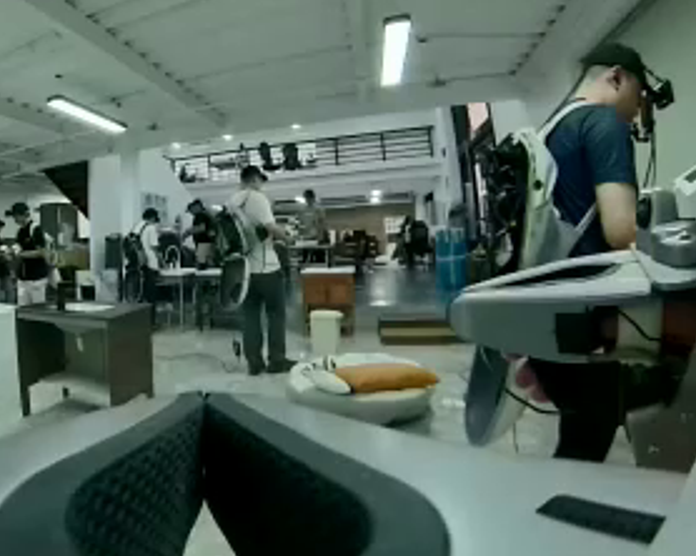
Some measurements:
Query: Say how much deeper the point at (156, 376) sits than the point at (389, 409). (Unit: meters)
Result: 0.69
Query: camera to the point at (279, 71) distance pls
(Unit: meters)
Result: 3.55
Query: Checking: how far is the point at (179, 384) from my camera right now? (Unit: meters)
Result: 2.86
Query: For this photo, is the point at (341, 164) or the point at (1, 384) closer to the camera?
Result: point at (1, 384)
